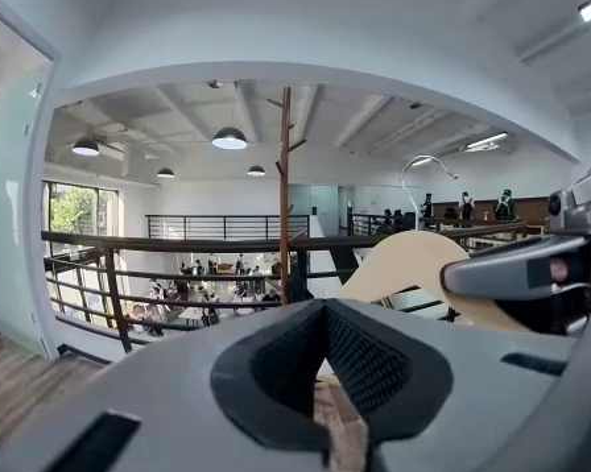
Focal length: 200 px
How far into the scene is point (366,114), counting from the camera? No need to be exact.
420 cm
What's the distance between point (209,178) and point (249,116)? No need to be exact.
255 cm
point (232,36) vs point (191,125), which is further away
Point (191,125)
